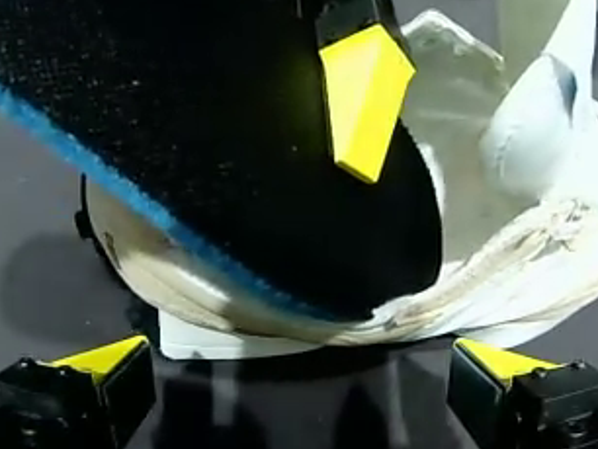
Straight-line distance, point (251, 120) to point (100, 250), in metres? Number only.

0.145

Straight-line distance, point (563, 440) to point (213, 432), in metres? Number only.

0.148

Straight-line distance, point (196, 34) to point (2, 166), in metres? Number only.

0.212

Identify the one closer to the camera: point (85, 75) or point (100, 250).

point (85, 75)

Is point (563, 440) at a shallower depth than point (251, 120)? Write 1 for yes and 0 for no.

1

Range to point (2, 166), in metres? Number only.

0.207

How far is point (196, 34) from where the picture was taken, in metres? Number only.

0.073

